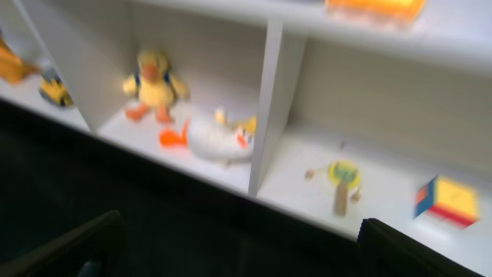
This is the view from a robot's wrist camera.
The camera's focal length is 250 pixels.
What lateral correction lines the TCP up with the small cube at 447,198? In centimeters, please. Number only. Count right as positive. Answer: 29.7
Tool tip moves 9 cm along its heading. Still short of the small cube at 447,198 afterwards? Answer: Yep
